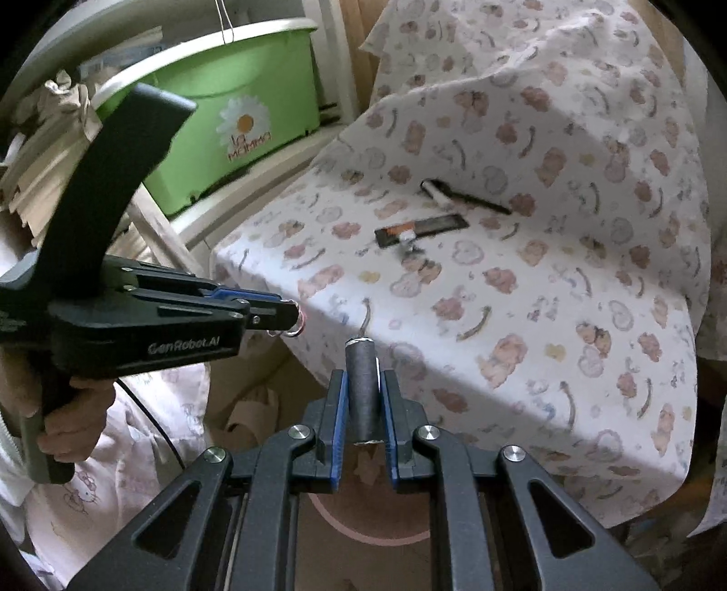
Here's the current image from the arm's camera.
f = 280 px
I want to know how far the spot at 377,72 is from the camera.
1) 0.398 metres 2) 0.242 metres
1)
I want to know how far the round pinkish container seen at 368,508 is from the camera.
1) 0.405 metres 2) 0.869 metres
1)
I want to know how far the spot at 204,270 is from the camera.
1) 0.723 metres 2) 0.414 metres
2)
I want to know how far the dark grey tube seen at 362,387 is from the camera.
1) 0.067 metres 2) 0.118 metres
2)
